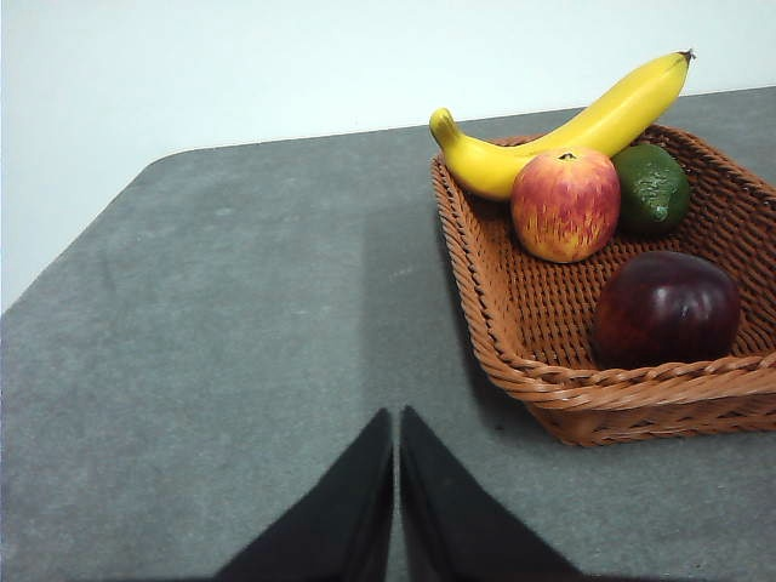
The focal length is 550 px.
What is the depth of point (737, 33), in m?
0.668
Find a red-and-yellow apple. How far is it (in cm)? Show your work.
Location: (566, 204)
Endpoints: (511, 210), (620, 202)
Size in the image = √((620 - 511)² + (210 - 202)²) = 109 px
Actual size ≈ 6.7 cm
Distance from the camera = focal length × actual size / size in the image = 550 × 6.7 / 109 = 33.8 cm
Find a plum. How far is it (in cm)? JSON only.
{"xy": [667, 309], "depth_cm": 24.5}
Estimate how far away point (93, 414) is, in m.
0.305
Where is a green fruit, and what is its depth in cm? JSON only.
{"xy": [651, 187], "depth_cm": 35.7}
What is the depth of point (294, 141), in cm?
70.0
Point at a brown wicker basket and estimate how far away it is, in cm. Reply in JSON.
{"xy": [485, 292], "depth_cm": 26.0}
